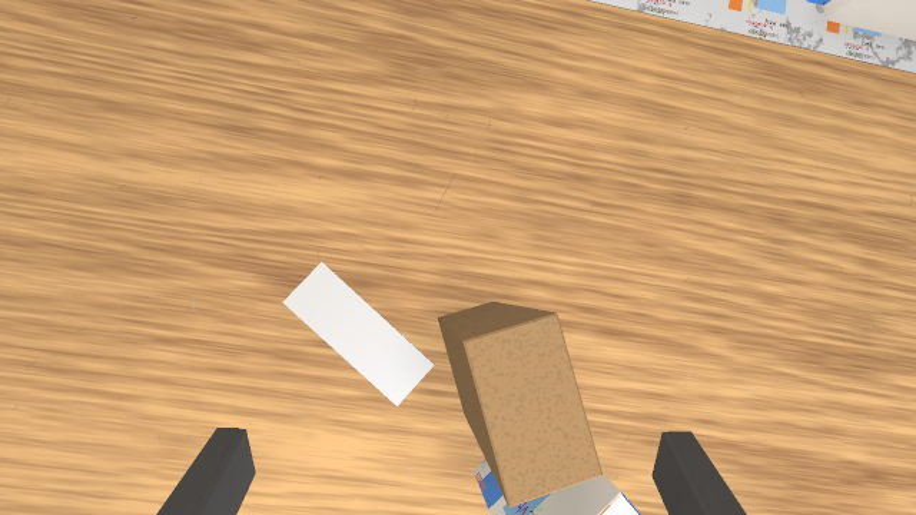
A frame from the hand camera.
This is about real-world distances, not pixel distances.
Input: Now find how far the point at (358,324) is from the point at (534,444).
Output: 15.1 cm
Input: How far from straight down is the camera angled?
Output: 7 degrees
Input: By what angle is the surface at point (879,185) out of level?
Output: 0 degrees
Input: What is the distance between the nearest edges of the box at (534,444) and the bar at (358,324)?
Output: 1.0 cm
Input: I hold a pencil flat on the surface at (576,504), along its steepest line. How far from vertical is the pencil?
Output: 0 degrees
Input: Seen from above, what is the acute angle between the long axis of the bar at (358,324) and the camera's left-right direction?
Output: 43 degrees
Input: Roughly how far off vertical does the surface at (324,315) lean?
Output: 90 degrees
